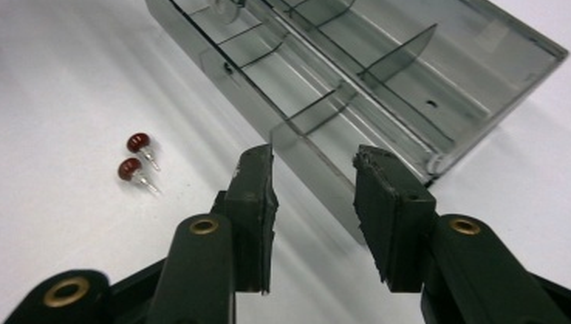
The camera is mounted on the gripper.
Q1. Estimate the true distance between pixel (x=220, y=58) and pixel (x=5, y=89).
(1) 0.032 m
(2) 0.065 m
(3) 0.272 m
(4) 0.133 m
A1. (4)

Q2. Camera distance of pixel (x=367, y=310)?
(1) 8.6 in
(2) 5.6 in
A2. (2)

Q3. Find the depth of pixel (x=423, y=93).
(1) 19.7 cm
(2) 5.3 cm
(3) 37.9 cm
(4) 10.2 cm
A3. (1)

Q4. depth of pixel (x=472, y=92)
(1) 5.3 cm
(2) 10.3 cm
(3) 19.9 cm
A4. (3)

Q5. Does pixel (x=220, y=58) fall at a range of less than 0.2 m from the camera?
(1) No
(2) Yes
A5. (2)

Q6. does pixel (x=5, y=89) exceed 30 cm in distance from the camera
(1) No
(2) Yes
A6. (1)

